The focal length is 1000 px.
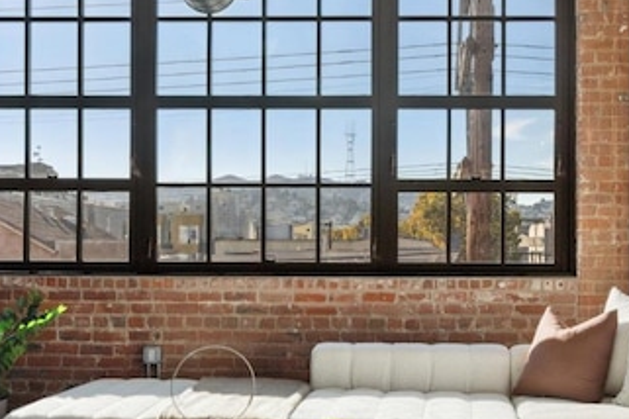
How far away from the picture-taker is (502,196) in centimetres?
655

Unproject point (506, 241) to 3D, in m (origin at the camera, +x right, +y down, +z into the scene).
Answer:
(1.28, 0.22, 6.55)

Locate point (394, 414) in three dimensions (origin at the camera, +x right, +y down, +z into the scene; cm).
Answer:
(41, 103, 498)

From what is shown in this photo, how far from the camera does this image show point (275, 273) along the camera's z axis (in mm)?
6715

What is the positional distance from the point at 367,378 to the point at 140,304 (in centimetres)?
179

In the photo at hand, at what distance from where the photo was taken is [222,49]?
6848 mm

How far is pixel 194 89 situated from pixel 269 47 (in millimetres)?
576

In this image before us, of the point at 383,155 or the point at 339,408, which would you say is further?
the point at 383,155

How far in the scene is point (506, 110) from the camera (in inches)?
259

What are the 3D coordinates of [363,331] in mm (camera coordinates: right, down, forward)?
(324, 806, 6530)

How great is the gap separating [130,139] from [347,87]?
1.52 meters

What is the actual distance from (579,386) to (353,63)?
2719 mm

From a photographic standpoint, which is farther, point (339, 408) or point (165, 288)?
point (165, 288)

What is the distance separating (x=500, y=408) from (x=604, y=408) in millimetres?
533

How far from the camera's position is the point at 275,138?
6.77 meters

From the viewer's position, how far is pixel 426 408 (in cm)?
512

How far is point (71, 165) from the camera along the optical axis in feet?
22.8

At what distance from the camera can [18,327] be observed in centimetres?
641

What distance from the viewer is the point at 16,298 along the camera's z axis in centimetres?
690

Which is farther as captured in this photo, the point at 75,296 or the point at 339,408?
the point at 75,296

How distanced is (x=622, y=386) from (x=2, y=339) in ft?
12.3
